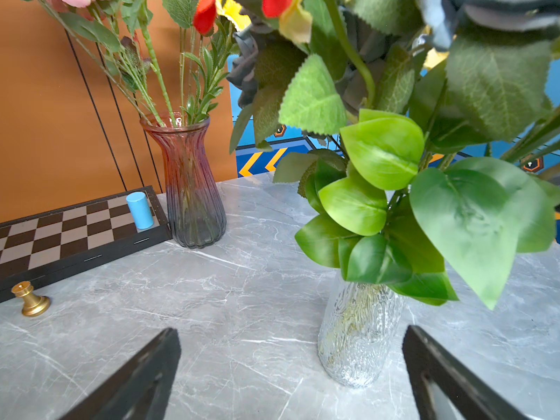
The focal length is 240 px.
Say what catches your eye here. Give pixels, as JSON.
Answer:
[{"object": "glass vase", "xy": [358, 335]}]

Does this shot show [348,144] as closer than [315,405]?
Yes

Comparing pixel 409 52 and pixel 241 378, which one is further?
pixel 241 378

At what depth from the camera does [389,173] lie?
0.113m

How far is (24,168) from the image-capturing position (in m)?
0.487

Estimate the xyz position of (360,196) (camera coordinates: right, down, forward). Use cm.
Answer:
(4.5, -0.7, 13.0)

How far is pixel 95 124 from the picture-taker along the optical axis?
1.661 ft

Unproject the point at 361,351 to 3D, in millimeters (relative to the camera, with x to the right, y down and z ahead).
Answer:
(86, 139, 244)

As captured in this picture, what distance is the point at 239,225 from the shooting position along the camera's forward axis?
507mm

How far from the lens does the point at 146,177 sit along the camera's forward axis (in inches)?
23.62

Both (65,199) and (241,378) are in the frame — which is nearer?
(241,378)

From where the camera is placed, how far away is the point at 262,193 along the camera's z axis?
1.993 feet

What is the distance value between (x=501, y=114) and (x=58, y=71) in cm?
63.9

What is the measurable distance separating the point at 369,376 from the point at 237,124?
11.53 inches

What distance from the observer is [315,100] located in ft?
0.336

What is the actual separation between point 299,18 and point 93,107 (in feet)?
1.870

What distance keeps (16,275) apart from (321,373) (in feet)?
1.474

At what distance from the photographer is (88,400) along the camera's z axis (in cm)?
6.4
